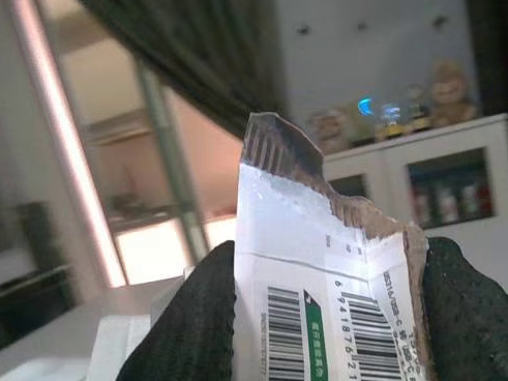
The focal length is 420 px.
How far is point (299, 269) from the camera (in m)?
0.101
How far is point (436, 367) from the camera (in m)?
0.083
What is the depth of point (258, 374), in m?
0.080
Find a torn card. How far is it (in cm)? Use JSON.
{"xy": [322, 345], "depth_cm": 8.9}
